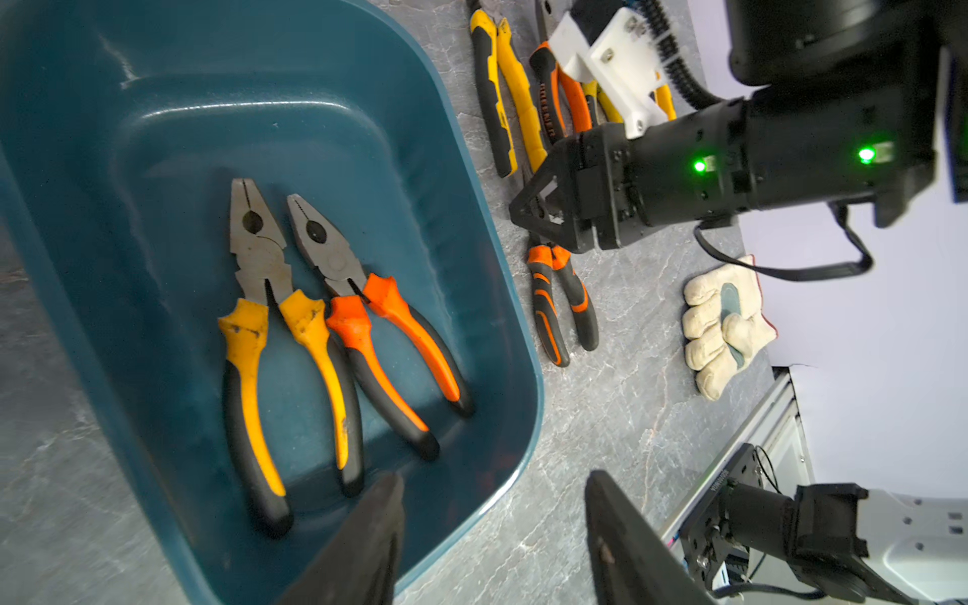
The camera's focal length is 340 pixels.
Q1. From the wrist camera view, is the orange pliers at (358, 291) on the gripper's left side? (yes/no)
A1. Yes.

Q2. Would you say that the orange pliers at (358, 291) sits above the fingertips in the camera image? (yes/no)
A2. Yes.

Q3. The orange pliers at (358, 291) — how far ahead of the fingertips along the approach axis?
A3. 115 millimetres.

